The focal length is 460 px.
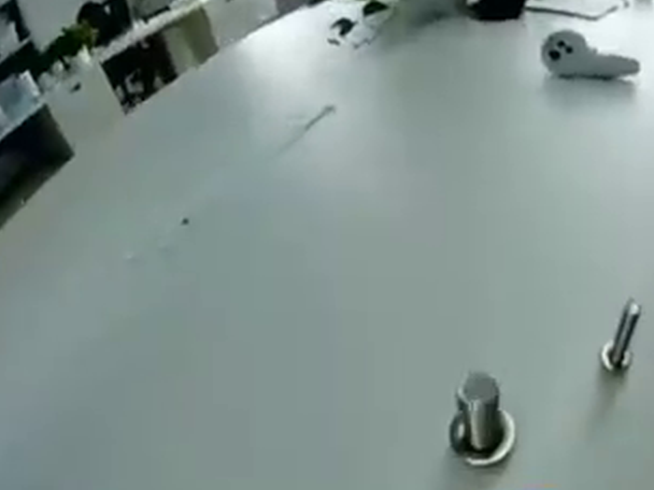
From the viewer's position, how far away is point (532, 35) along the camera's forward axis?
2.209 feet

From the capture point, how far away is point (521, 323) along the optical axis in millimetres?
277

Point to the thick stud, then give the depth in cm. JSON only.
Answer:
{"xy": [480, 418], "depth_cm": 18.7}

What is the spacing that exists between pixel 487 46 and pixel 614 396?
0.616 metres

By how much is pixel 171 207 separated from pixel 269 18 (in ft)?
11.242

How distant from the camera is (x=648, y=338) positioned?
23.6 centimetres

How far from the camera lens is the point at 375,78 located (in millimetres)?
645

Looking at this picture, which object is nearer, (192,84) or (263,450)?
(263,450)

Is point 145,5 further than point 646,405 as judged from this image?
Yes

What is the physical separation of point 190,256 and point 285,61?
543 millimetres

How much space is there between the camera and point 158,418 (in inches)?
12.44

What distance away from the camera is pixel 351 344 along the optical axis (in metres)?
0.309

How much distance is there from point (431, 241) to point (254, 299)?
0.151 meters

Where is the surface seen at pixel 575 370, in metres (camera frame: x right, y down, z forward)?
(0.150, 0.075, 0.240)

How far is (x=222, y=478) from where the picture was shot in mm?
264

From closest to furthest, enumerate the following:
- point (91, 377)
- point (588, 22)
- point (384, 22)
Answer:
point (91, 377), point (588, 22), point (384, 22)

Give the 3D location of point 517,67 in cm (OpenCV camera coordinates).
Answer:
(25.3, -26.2, 57.3)

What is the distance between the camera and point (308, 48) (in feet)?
2.861
